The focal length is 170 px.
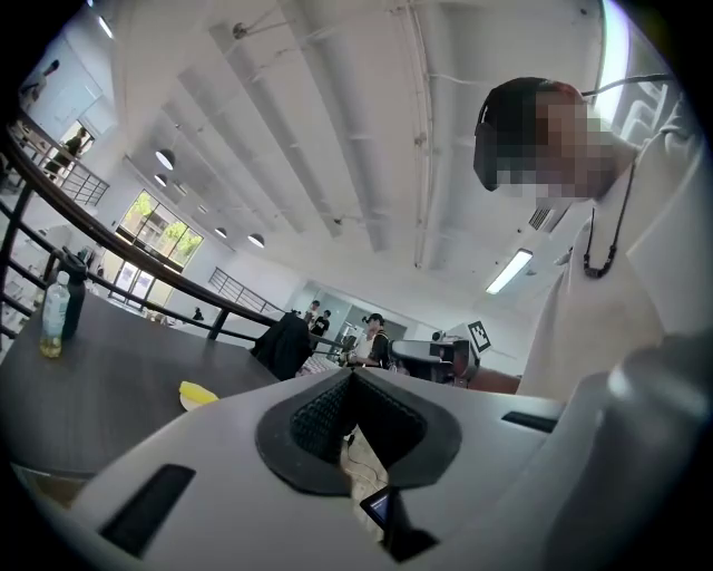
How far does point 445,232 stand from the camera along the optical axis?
2.921 m

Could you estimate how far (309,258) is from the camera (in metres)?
5.370

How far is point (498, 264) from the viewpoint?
2.800 metres

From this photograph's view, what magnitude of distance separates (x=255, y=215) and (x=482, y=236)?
21.234 feet

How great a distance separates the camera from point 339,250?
5.244 m

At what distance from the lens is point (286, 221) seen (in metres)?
5.039

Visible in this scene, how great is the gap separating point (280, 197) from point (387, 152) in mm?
3546

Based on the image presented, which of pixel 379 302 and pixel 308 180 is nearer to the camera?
pixel 308 180

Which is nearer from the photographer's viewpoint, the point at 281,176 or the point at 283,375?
the point at 283,375

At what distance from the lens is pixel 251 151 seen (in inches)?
122.69

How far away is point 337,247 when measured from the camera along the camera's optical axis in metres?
5.305

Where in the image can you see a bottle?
[51, 318]

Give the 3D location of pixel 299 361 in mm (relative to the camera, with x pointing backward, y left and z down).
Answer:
(-1540, 560, 748)

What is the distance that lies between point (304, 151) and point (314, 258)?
3135 millimetres

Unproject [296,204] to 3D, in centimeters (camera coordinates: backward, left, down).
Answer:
(-442.9, 169.5, -236.1)

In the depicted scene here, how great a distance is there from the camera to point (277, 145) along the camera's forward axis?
2.789 metres

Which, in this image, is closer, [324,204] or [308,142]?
[308,142]

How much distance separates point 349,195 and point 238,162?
10.426ft
